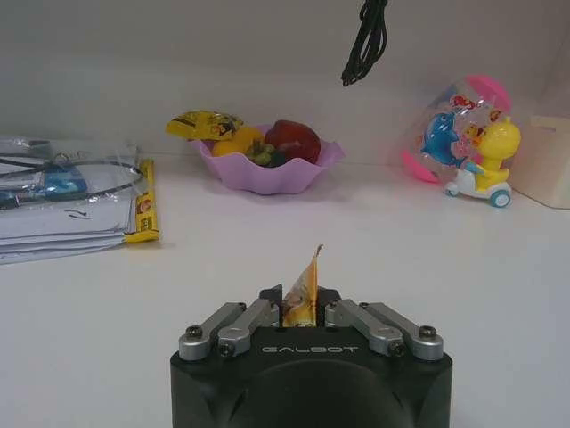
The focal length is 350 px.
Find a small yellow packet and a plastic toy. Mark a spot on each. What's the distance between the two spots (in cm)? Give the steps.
Small yellow packet: pixel (200, 124), depth ≈ 48.2 cm
Plastic toy: pixel (482, 180), depth ≈ 50.3 cm
Gap across the image ≈ 41.1 cm
Depth gap = 50.3 - 48.2 = 2.1 cm
Total distance = sqrt(gap across the image^2 + depth gap^2) = sqrt(41.1^2 + 2.1^2) = 41.2 cm
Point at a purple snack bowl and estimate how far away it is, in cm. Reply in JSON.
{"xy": [238, 173], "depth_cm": 42.8}
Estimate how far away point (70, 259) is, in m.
0.28
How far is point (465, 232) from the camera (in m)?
0.42
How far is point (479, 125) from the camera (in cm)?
50.9
